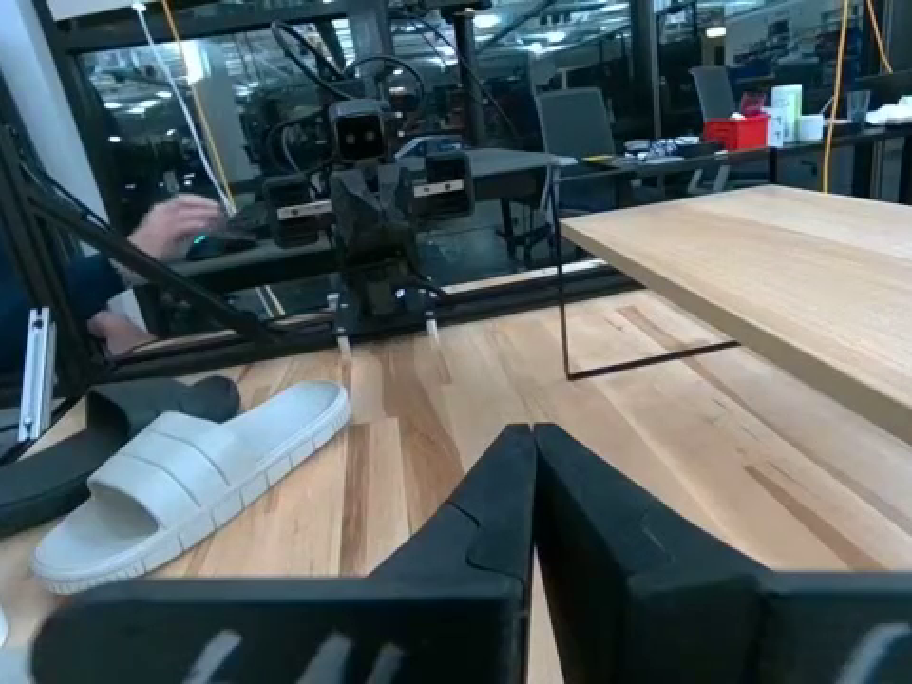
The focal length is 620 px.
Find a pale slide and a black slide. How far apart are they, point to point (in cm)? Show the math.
Pale slide: pixel (194, 468), depth ≈ 41.2 cm
Black slide: pixel (21, 494), depth ≈ 45.6 cm
Gap in the image plane ≈ 15.4 cm
Depth gap = 45.6 - 41.2 = 4.4 cm
Total distance = sqrt(gap in the image plane^2 + depth gap^2) = sqrt(15.4^2 + 4.4^2) = 16.0 cm
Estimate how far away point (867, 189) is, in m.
3.235
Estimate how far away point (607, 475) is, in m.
0.082
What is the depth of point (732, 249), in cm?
35.8
